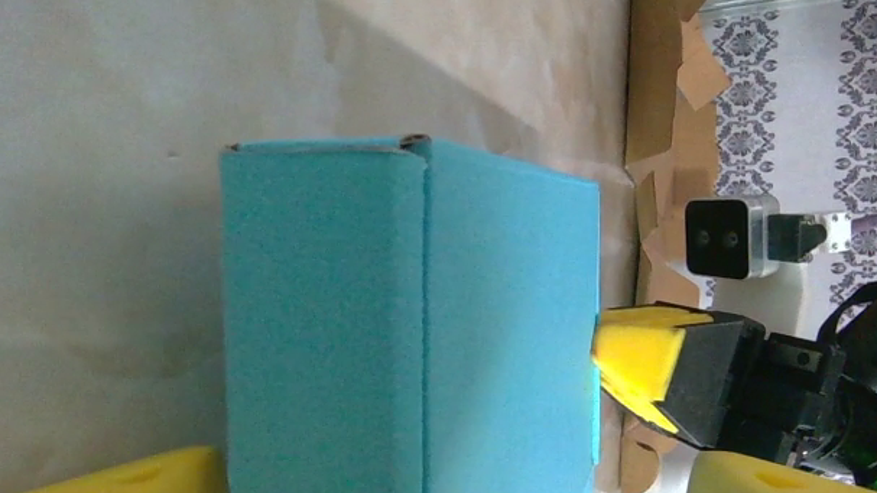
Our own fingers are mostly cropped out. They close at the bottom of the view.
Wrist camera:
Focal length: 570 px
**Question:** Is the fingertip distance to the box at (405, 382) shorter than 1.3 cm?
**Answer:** No.

